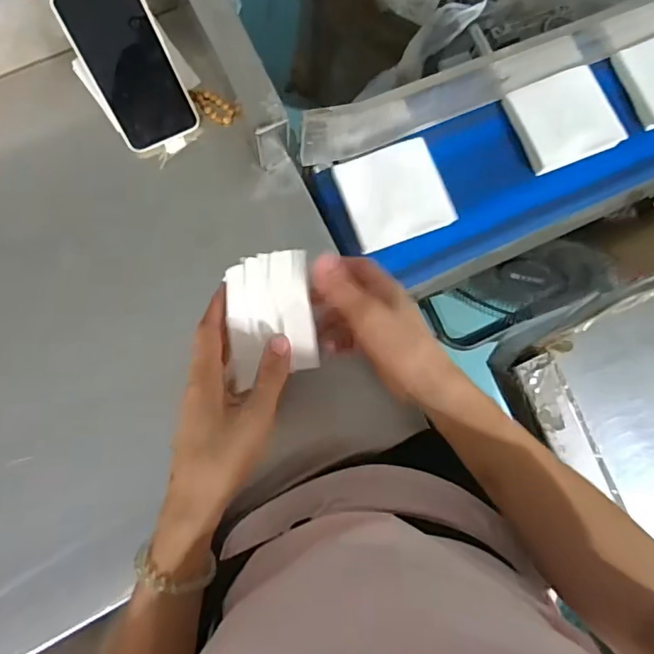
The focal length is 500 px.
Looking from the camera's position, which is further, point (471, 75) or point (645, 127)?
point (645, 127)

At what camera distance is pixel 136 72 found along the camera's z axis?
0.436m

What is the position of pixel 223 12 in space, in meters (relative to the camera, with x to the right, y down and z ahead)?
(-0.087, -0.265, 0.378)

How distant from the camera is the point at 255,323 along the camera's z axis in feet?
1.316

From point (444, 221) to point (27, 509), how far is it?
0.507 meters

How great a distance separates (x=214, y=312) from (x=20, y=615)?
0.363m

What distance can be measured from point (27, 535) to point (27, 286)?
0.805ft

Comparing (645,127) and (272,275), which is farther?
(645,127)

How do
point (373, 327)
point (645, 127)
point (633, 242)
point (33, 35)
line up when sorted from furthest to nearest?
1. point (633, 242)
2. point (645, 127)
3. point (33, 35)
4. point (373, 327)

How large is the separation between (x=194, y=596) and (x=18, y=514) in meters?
0.275

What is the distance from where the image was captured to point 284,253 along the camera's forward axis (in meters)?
0.406

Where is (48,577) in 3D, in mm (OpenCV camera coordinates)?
(-273, 235, 541)

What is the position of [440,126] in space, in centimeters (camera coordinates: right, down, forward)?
(11.7, -21.0, 48.9)

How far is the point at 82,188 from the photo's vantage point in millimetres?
508

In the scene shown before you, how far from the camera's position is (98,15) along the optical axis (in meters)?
0.401

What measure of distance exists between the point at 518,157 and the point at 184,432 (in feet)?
1.370

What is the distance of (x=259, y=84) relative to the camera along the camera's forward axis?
386mm

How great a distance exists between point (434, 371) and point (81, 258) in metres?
0.390

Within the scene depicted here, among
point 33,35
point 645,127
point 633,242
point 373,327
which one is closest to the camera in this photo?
point 373,327

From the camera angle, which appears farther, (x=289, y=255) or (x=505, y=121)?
(x=505, y=121)

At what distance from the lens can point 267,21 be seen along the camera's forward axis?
1238mm

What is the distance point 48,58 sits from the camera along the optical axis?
0.459 metres

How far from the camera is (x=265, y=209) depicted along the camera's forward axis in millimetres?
509
